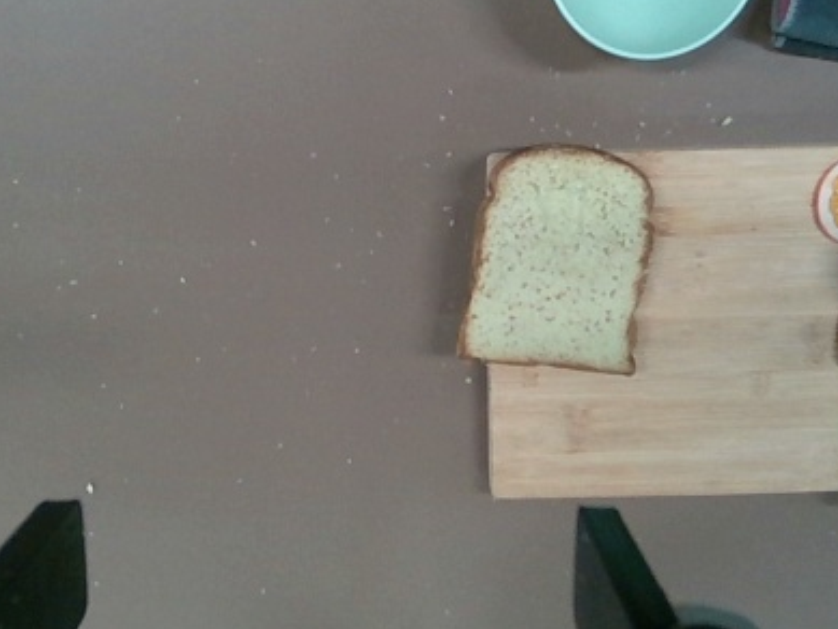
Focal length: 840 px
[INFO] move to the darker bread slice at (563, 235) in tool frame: 12 centimetres right, 1 centimetre up and 35 centimetres forward.
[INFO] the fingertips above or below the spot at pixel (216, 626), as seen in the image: Above.
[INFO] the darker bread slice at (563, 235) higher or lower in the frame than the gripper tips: Higher.
